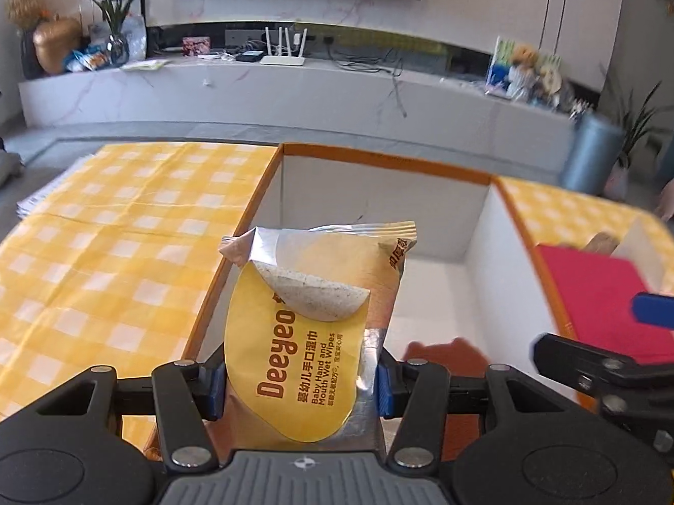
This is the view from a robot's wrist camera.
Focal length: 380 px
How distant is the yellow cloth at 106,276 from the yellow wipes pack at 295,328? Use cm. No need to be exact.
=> 32
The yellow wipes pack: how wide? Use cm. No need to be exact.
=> 4
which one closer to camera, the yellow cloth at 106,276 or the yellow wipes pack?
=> yellow wipes pack
